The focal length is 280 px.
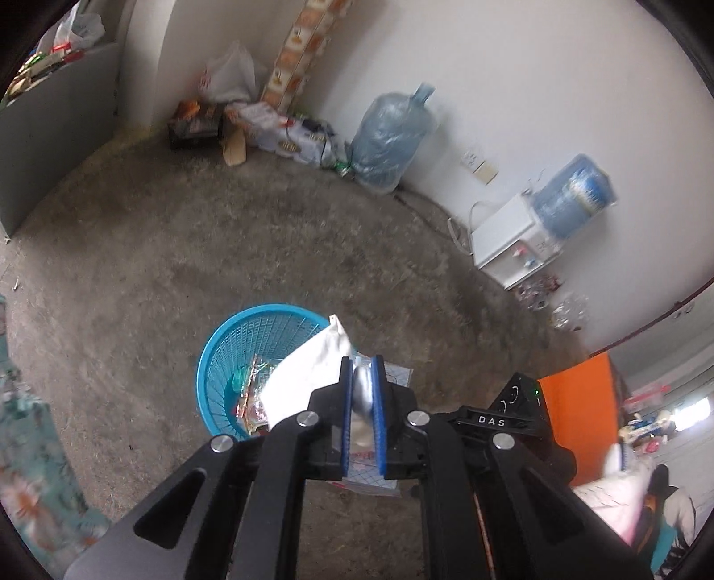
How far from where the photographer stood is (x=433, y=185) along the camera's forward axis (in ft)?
4.111

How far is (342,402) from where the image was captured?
3.46 inches

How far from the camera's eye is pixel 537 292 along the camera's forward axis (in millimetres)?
1335

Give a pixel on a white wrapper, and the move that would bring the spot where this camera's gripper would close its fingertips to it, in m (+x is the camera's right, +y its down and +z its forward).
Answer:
(308, 379), offset (-0.025, 0.007, 0.007)

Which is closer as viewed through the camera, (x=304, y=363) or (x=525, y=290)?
(x=304, y=363)

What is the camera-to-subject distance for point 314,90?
3.329 feet

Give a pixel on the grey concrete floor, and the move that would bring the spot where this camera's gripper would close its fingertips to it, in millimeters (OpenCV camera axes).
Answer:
[222,232], offset (-390, -231, 583)

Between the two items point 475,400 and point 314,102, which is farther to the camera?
point 314,102

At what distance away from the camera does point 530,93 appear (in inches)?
28.62

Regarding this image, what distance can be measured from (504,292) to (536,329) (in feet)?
1.063

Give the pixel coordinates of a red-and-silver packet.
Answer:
[252, 395]

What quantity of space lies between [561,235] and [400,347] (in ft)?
3.004

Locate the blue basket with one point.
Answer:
(214, 353)

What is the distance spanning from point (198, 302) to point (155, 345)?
15.7 centimetres

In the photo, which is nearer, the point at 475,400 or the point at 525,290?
the point at 475,400

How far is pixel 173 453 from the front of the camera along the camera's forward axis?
414 mm

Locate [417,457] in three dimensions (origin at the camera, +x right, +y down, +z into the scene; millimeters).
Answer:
(17, 44, 66)

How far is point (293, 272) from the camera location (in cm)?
76.7

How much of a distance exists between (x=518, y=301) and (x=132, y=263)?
5.506ft

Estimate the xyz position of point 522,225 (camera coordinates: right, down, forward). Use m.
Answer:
(0.727, -0.326, 1.023)

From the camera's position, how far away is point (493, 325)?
1.106 meters
